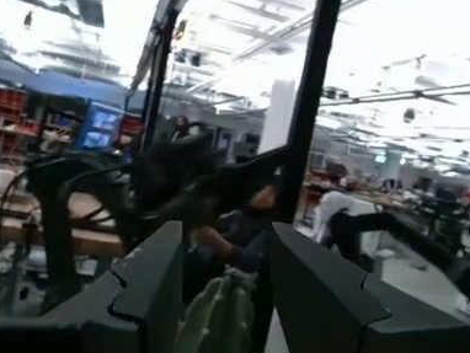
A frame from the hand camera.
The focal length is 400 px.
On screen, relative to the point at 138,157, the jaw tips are lower.
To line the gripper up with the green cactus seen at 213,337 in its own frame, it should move 0.4 cm right and 19.4 cm down.
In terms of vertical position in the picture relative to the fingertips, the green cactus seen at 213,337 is further down.
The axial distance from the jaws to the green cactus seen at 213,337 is 17.7 cm.
